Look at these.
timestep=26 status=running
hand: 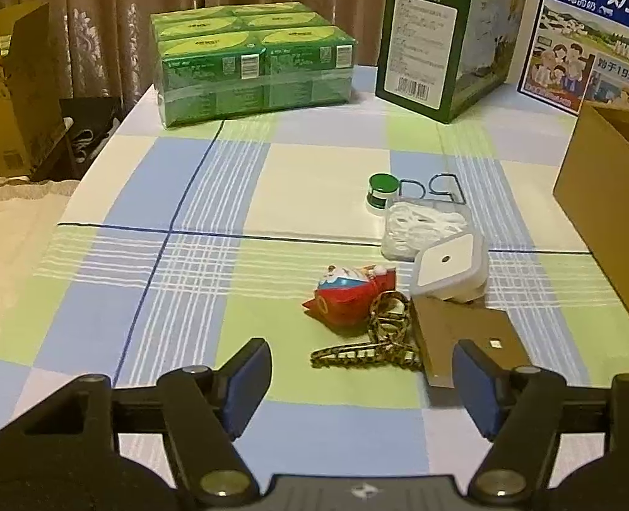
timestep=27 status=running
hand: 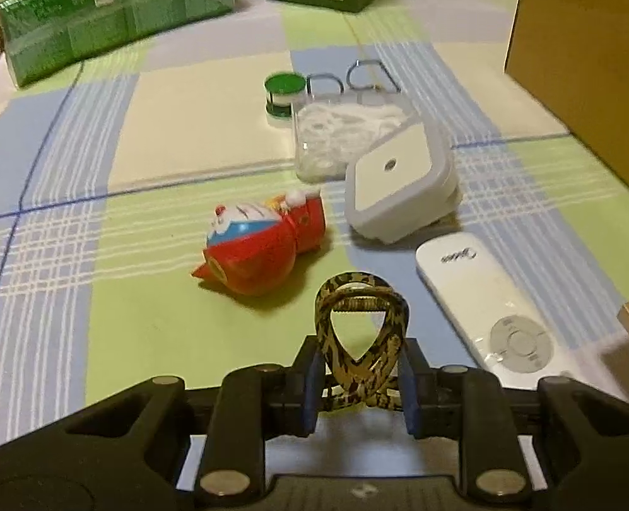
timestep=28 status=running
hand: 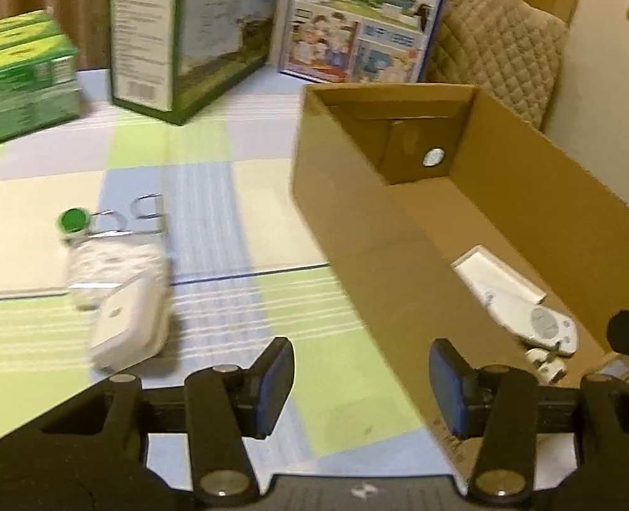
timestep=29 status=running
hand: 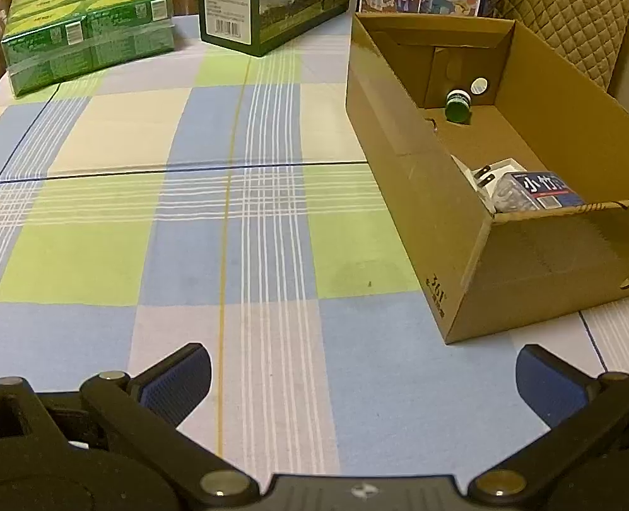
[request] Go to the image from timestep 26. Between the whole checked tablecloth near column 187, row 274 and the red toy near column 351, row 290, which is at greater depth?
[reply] the whole checked tablecloth
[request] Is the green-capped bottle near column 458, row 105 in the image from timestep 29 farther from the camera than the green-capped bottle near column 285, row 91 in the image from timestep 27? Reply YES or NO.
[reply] YES
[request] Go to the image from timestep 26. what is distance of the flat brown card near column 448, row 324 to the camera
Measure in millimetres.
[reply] about 333 millimetres
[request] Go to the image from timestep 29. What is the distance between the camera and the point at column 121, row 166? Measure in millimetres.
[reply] about 476 millimetres
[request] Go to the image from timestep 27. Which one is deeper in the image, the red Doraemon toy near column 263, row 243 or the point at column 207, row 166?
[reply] the point at column 207, row 166
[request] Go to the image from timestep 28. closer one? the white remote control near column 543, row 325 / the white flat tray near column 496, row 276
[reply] the white remote control
